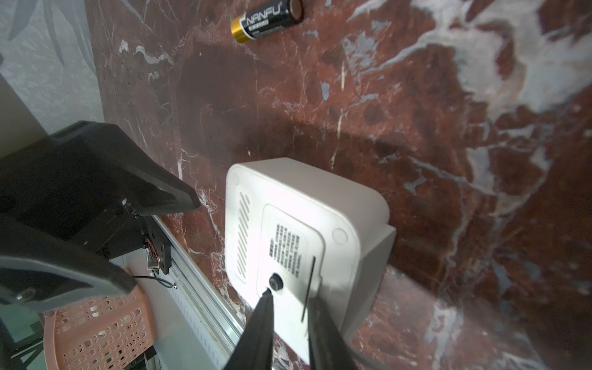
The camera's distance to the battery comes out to 10.9 centimeters.
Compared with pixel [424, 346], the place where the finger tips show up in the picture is higher.
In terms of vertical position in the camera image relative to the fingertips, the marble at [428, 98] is further up.
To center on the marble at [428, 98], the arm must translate right.
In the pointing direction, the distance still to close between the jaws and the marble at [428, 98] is 3.0 centimeters.
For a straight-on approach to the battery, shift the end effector 0.7 centimeters to the left and 11.4 centimeters up.
